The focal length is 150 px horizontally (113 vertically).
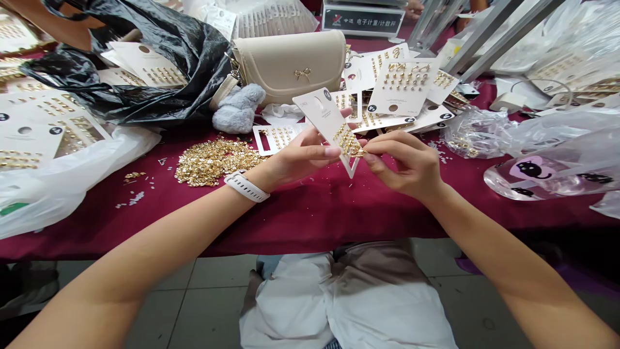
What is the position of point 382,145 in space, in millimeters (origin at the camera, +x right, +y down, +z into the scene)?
(63, -36, 141)

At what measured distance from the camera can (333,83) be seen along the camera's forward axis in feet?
1.022

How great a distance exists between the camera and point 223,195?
0.163 m

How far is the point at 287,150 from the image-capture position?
138 mm

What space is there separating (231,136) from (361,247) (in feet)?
1.323

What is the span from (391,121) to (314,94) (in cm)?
18.4

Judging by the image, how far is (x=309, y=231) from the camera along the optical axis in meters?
0.194

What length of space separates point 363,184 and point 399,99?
0.645 feet

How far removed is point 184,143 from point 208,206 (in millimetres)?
187

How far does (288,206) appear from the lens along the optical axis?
20.9cm

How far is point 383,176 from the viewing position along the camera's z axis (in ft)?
0.497

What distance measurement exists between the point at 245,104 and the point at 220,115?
1.90 inches

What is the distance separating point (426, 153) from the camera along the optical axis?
13.6 cm

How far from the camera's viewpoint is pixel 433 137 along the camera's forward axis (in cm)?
30.8

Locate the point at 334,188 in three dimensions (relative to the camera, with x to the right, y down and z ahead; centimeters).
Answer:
(3.2, 2.8, 23.3)

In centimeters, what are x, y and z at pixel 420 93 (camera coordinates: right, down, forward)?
(17.0, -17.1, 24.3)

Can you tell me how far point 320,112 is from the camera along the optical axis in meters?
0.140
